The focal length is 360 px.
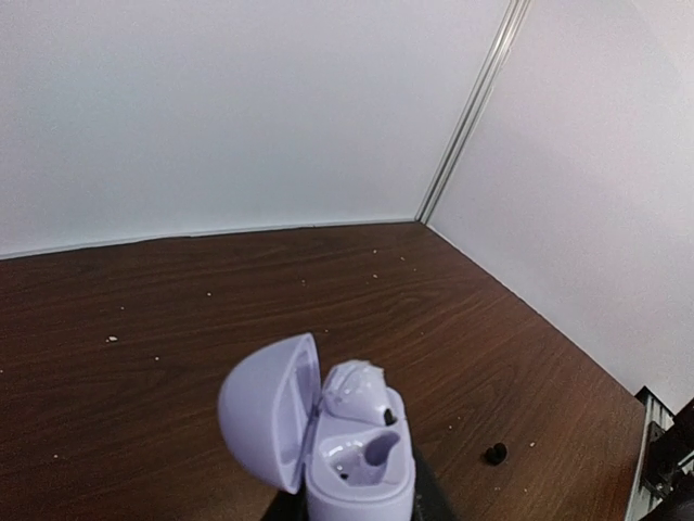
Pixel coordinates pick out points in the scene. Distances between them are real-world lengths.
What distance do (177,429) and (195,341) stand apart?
110 millimetres

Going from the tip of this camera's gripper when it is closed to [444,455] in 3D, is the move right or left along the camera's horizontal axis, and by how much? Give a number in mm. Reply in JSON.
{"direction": "right", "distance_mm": 92}

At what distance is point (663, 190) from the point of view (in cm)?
54.5

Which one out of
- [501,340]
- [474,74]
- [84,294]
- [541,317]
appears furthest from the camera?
[474,74]

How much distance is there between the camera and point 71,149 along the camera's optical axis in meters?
0.341

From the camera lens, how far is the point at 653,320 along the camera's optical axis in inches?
23.12

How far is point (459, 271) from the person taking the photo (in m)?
0.752

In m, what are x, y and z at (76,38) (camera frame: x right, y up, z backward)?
(-0.317, 0.264, -0.270)

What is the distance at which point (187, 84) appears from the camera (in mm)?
400

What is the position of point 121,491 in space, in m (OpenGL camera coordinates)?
(-0.180, -0.168, -0.206)

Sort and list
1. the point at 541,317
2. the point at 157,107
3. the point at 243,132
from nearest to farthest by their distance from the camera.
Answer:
the point at 157,107, the point at 243,132, the point at 541,317

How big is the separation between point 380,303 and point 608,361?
55.9 cm

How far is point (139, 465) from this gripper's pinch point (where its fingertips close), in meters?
0.245

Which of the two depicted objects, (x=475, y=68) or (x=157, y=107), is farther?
(x=475, y=68)

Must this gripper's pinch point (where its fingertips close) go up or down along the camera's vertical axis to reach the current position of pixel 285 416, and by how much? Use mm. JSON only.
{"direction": "up", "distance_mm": 25}

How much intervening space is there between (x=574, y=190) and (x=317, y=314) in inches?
24.08

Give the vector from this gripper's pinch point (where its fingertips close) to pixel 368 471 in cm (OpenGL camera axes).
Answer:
(0.1, 1.3, 2.8)

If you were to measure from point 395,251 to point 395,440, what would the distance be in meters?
0.656

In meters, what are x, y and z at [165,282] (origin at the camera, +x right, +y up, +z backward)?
(-0.240, -0.014, -0.415)

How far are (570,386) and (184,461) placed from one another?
1.918 ft

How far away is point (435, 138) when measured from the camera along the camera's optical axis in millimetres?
807

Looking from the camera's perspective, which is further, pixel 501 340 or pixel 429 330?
pixel 501 340

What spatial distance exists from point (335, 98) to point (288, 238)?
0.830 feet

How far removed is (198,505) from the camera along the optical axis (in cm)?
22.5

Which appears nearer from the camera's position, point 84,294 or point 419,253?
point 84,294

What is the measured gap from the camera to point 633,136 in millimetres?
570

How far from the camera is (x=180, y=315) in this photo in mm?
382
